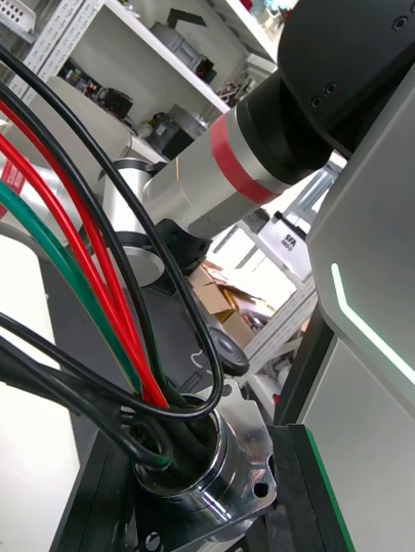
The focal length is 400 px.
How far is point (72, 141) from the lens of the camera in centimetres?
178.9

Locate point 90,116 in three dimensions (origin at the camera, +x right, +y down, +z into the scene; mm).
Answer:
(-532, -731, 1800)

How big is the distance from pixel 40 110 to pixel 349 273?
6.007ft

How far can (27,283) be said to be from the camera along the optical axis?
82.2cm

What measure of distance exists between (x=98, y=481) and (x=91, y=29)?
3.10 m

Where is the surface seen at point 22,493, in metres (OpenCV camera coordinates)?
(-0.224, 0.263, 0.496)

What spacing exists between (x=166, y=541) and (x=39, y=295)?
796 millimetres

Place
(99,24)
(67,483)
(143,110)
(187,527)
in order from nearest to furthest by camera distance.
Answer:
1. (187,527)
2. (67,483)
3. (99,24)
4. (143,110)

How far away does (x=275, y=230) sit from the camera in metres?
3.43

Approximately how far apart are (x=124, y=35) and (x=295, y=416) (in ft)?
10.13

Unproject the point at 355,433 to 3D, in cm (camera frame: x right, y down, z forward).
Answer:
(6.8, 7.3, 18.8)

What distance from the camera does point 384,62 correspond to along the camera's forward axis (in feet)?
0.75

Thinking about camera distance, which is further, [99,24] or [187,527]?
[99,24]

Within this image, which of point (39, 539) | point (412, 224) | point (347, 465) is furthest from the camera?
point (39, 539)

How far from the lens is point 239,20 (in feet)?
9.05

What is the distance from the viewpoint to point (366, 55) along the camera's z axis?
0.774 ft

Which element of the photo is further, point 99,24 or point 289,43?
point 99,24

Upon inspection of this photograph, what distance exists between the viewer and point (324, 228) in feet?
0.64

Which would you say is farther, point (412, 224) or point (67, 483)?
point (67, 483)

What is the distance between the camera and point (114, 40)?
2.69 metres

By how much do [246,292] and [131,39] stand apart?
82.94 inches

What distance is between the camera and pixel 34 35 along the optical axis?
7.116 ft

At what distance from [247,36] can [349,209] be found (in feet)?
10.68
